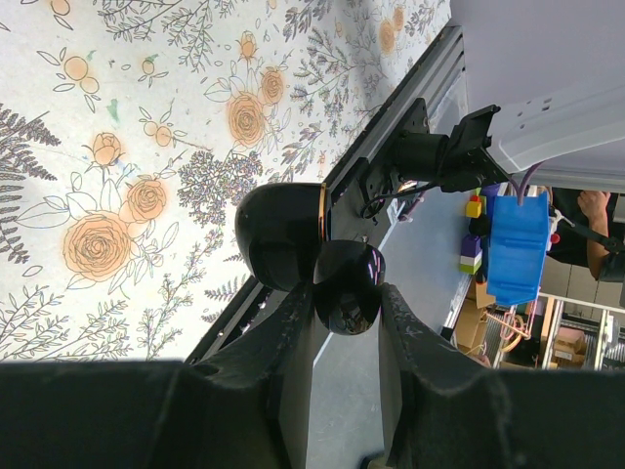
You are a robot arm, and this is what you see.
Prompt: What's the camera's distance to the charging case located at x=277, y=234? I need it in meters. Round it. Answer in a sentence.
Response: In this image, the depth of the charging case located at x=277, y=234 is roughly 0.15 m.

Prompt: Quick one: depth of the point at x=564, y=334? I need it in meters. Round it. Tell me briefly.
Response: The depth of the point at x=564, y=334 is 3.69 m.

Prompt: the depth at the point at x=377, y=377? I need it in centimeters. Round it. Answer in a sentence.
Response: The point at x=377, y=377 lies at roughly 63 cm from the camera.

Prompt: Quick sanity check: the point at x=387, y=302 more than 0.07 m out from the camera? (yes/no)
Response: yes

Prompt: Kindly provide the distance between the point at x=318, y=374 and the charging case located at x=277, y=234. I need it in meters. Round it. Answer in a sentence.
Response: The direct distance between the point at x=318, y=374 and the charging case located at x=277, y=234 works out to 0.37 m.

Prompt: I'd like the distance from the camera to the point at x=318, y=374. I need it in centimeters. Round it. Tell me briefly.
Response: The point at x=318, y=374 is at a depth of 48 cm.

